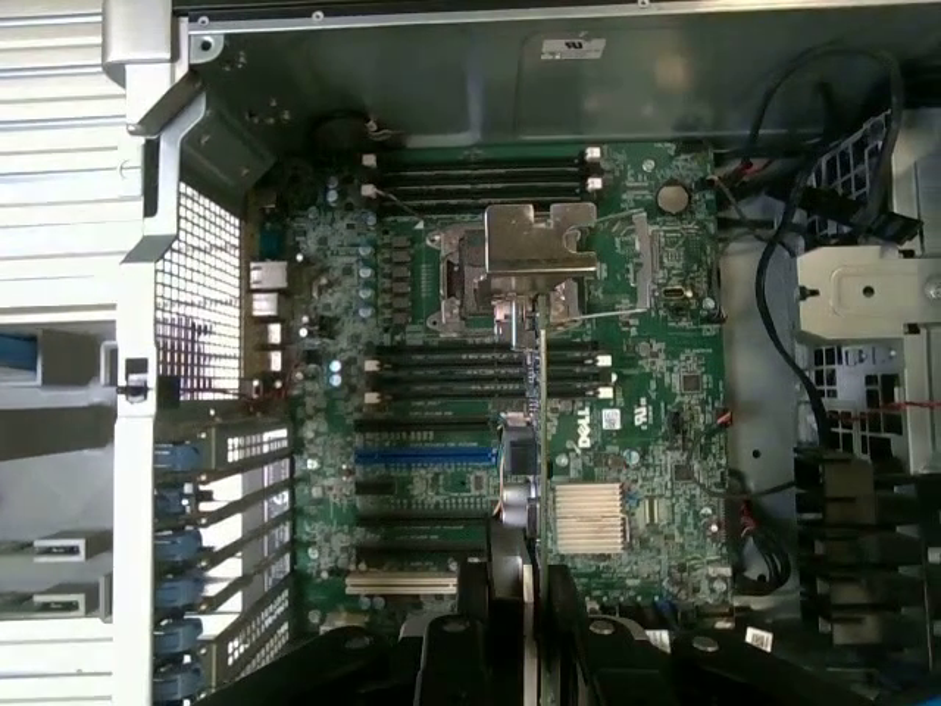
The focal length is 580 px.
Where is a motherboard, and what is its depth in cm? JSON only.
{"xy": [409, 386], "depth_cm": 38.3}
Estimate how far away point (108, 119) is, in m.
0.428
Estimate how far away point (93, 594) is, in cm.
38.5
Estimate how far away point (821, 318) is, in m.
0.297
